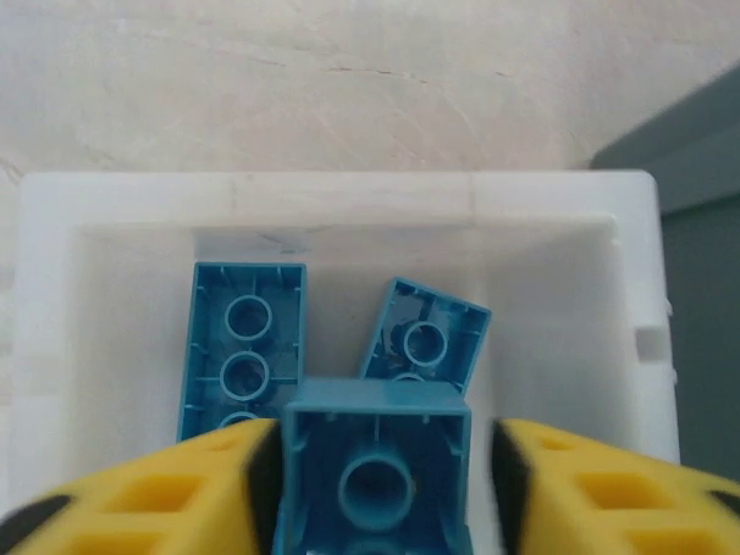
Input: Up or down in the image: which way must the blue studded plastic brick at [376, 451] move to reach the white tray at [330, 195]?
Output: up
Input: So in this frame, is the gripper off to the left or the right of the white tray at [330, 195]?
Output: right
